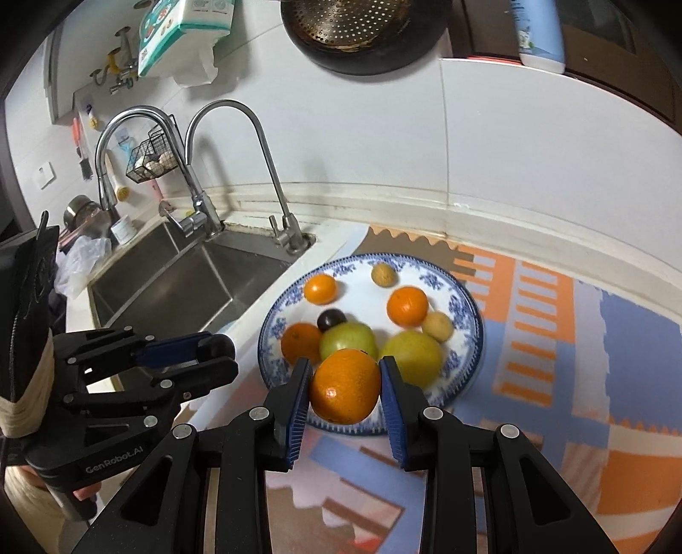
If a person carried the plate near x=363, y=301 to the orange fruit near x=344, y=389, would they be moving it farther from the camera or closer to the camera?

closer

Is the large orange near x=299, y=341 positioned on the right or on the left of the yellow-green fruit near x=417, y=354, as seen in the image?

left

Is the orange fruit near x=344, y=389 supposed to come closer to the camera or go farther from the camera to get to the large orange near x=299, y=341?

farther

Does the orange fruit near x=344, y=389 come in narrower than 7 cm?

yes

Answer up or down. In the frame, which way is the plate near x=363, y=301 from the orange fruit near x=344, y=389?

up

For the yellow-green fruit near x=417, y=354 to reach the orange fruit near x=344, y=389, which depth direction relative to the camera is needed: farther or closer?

closer

